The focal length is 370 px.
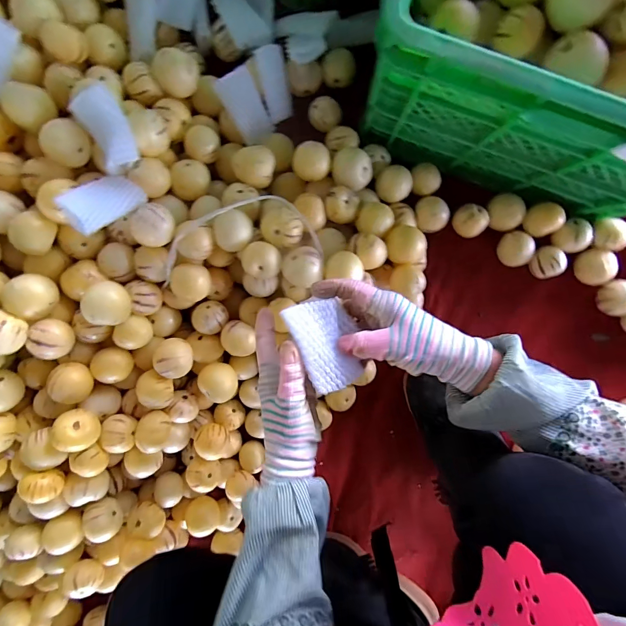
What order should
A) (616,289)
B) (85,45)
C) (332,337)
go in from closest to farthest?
(332,337) < (85,45) < (616,289)

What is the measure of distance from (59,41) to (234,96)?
8.19 inches

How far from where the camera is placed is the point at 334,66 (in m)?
0.508

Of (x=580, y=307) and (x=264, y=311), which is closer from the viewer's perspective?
(x=264, y=311)

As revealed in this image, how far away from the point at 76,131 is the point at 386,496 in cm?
69.0

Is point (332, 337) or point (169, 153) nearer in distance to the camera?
point (332, 337)

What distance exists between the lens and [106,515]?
0.500 meters

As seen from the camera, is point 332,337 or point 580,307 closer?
point 332,337

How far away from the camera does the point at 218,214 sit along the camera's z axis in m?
0.459

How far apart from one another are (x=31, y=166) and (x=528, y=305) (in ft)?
2.322

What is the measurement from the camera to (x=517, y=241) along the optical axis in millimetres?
535

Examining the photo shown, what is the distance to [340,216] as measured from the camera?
0.491 metres

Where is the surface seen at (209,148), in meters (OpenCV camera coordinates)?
(-0.137, -0.217, 0.487)

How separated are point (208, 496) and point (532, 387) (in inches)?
19.86

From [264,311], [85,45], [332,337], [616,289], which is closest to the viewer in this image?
[332,337]

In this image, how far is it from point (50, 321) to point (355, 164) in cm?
43.3

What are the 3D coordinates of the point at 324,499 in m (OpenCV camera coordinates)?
(0.012, 0.179, 0.351)

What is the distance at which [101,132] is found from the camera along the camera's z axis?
42.0 cm

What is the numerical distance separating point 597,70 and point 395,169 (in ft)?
0.751

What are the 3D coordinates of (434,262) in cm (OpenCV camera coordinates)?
(18.8, -7.7, 56.6)

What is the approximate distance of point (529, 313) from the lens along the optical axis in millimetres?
577

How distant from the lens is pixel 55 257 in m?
0.453

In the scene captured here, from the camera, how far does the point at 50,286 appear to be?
44.3 cm
